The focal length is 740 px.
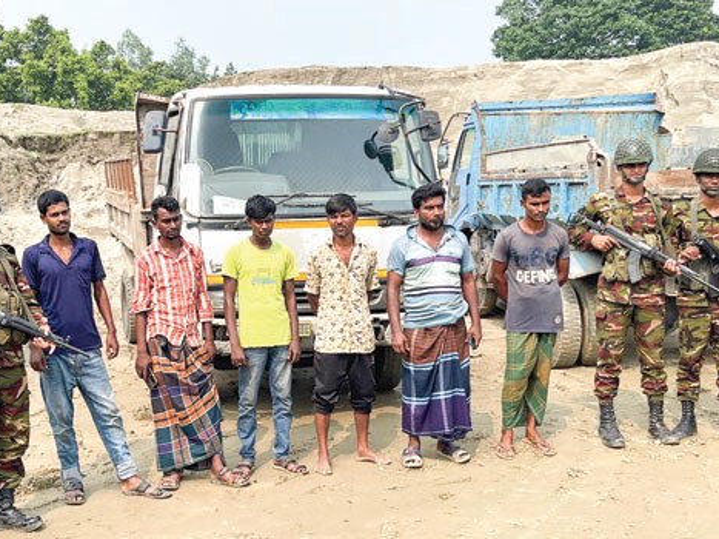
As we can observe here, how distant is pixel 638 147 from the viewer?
449 centimetres

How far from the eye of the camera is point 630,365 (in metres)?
6.99

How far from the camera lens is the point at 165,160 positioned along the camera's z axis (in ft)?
19.2

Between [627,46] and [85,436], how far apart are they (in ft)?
131

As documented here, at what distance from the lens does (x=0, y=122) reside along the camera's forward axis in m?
22.1

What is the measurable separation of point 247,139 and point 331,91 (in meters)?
0.76

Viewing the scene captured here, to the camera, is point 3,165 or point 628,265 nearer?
point 628,265

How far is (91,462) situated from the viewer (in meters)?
4.84

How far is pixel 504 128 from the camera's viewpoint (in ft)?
29.3

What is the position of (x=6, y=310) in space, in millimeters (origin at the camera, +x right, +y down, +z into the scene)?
(-1713, 198, 3682)

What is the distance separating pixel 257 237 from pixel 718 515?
2854 millimetres

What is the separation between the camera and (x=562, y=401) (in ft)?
19.2

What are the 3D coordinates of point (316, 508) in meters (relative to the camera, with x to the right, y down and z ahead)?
(-0.23, 1.27, 3.95)

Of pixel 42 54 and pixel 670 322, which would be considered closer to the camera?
pixel 670 322

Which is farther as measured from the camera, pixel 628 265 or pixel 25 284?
pixel 628 265

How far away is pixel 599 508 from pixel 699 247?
6.06 ft

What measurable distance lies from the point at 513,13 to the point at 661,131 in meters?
36.9

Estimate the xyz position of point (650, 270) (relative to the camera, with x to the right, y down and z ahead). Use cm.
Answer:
(182, 0, 460)

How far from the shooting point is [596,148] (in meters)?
6.47

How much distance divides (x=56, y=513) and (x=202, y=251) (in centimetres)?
166

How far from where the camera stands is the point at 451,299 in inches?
173

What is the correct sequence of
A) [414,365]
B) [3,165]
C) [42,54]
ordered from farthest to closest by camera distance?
[42,54] → [3,165] → [414,365]

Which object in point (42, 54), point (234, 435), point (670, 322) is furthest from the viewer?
point (42, 54)
